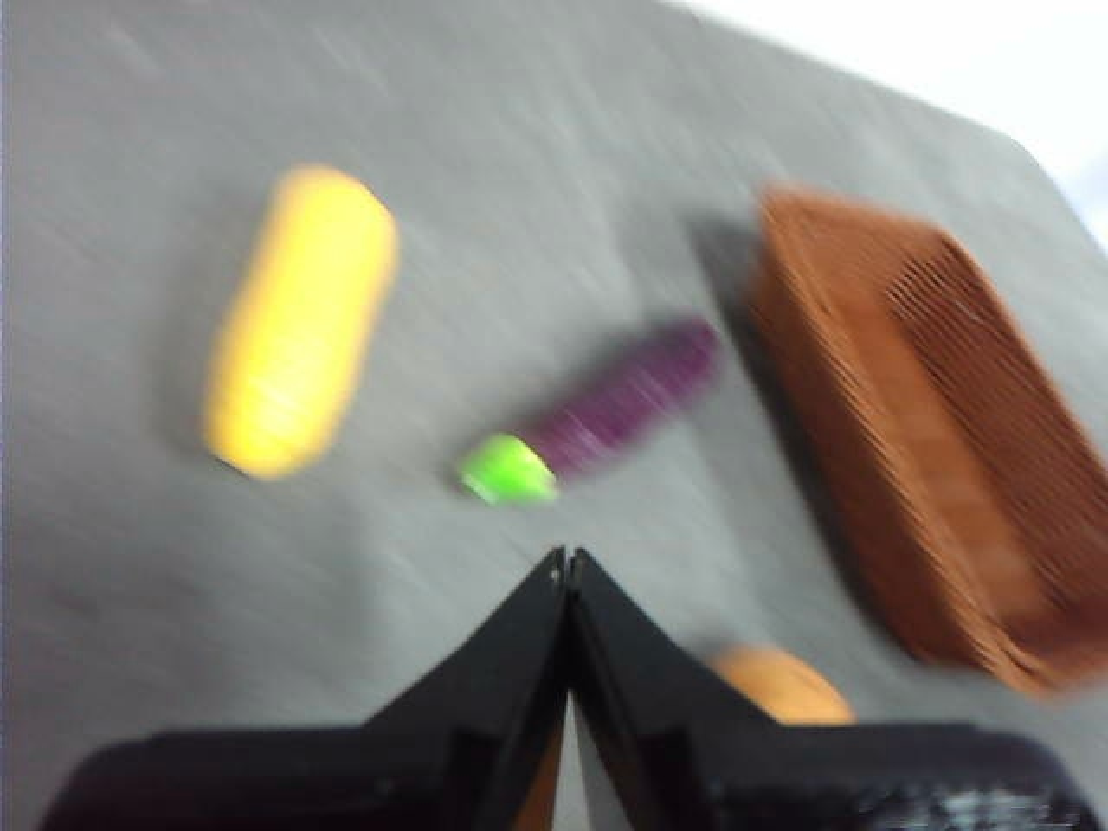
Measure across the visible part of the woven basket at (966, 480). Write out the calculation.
Actual span: about 28.2 cm
Opposite edges: (845, 203), (1055, 688)
Span in pixels = sqrt((1055 - 845)^2 + (688 - 203)^2) = 529 px
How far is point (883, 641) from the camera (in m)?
0.383
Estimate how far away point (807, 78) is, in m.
0.758
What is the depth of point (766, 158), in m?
0.616
